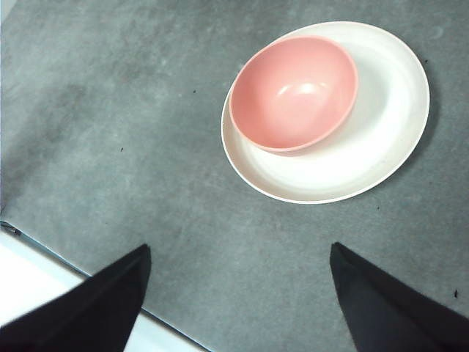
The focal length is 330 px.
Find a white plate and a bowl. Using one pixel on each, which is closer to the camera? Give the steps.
White plate: at (341, 166), depth ~ 32.3 cm
Bowl: at (294, 93), depth ~ 37.7 cm
Compare the depths: 32.3 < 37.7
Closer to the camera: white plate
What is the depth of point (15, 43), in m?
0.69
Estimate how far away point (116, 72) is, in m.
0.52
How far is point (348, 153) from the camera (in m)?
0.33
